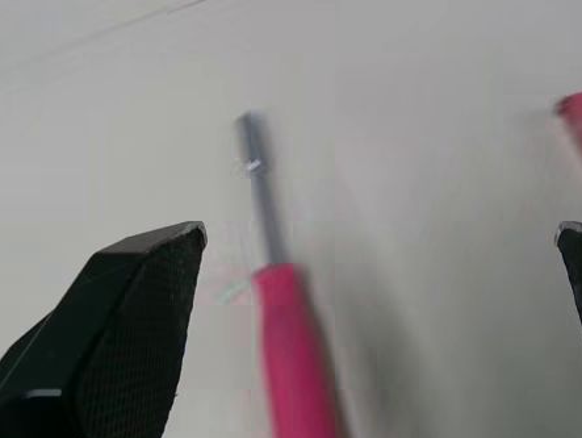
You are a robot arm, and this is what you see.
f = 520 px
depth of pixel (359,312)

Approx. 20.0 cm

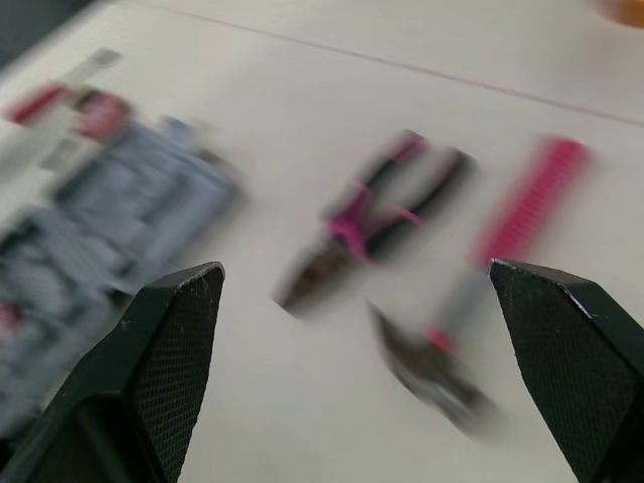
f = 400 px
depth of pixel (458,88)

Approx. 30.9 cm

